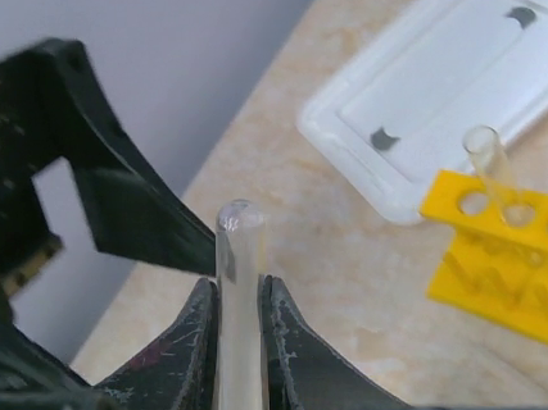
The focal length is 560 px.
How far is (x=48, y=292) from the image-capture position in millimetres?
662

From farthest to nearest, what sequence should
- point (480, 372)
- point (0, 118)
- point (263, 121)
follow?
1. point (263, 121)
2. point (480, 372)
3. point (0, 118)

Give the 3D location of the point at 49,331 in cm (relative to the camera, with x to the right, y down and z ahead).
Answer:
(-27.8, 15.6, 67.5)

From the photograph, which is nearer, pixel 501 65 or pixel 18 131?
pixel 18 131

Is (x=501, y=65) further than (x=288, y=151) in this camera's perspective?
No

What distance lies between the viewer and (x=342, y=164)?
580mm

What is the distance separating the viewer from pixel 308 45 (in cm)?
71.3

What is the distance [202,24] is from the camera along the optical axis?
69.9 centimetres

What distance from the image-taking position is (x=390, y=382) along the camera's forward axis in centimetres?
45.5

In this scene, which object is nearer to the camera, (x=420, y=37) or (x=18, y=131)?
(x=18, y=131)

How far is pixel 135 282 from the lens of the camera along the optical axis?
67.0 centimetres

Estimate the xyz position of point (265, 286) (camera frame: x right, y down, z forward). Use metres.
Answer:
(-0.002, 0.020, 0.136)

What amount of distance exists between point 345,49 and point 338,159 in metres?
0.17

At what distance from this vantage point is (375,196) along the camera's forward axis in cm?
53.9

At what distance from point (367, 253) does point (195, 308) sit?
42.1cm

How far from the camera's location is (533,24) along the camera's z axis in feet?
1.79

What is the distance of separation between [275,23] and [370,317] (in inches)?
18.15

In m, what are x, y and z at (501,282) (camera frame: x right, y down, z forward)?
(0.177, 0.061, 0.435)

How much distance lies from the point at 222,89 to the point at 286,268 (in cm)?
30.0

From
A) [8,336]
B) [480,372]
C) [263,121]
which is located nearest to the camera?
[8,336]

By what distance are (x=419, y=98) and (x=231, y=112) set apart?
28.7cm

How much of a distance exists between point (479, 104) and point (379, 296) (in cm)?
20.9

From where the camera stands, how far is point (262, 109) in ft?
2.30
